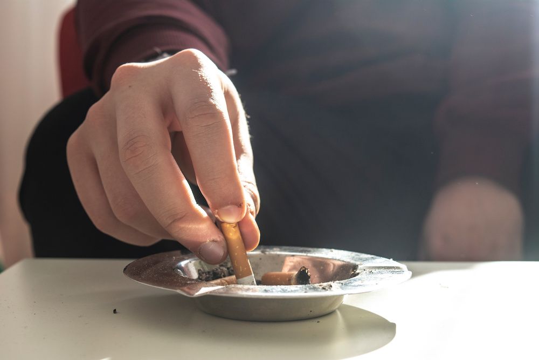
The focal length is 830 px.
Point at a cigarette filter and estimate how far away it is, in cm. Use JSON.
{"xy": [237, 254], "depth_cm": 38.1}
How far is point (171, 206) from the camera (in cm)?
38.0
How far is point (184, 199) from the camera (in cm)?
38.1
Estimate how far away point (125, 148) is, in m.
0.386
